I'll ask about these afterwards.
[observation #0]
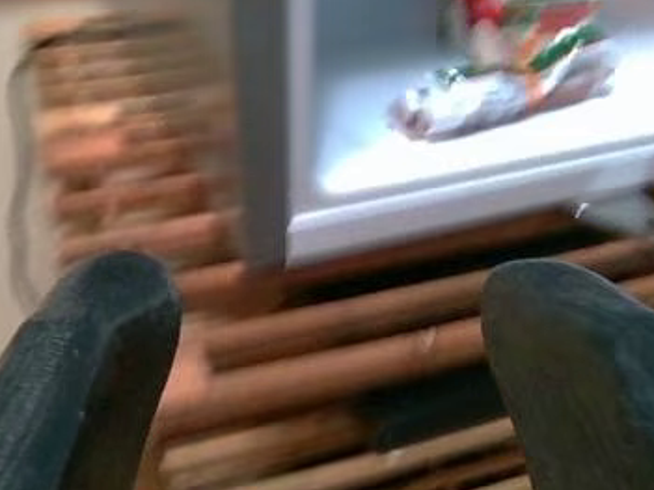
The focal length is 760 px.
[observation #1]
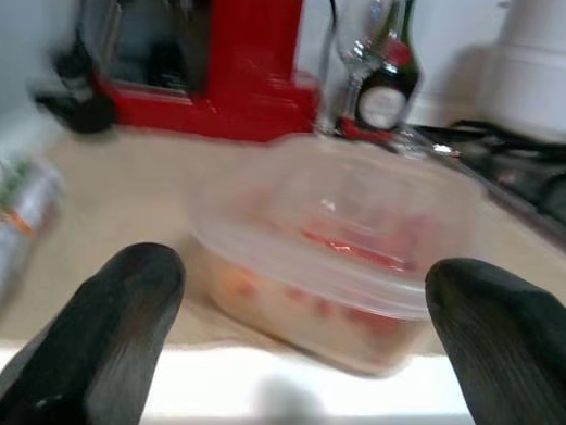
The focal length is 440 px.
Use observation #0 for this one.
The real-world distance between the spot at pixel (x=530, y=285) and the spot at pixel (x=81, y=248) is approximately 0.32 m.
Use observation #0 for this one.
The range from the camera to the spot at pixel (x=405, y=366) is 0.33 m.
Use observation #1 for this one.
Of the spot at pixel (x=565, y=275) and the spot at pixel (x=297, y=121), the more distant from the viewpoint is the spot at pixel (x=297, y=121).
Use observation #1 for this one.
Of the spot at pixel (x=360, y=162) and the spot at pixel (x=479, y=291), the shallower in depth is the spot at pixel (x=479, y=291).
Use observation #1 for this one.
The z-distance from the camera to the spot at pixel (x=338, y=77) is 0.61 m.
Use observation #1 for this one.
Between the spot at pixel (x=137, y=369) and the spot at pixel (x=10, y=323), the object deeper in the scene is the spot at pixel (x=10, y=323).
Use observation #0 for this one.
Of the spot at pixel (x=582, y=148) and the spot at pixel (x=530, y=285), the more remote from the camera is the spot at pixel (x=582, y=148).
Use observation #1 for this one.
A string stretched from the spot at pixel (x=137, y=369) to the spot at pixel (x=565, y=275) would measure 0.36 m.
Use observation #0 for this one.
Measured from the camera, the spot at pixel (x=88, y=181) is 0.45 m away.
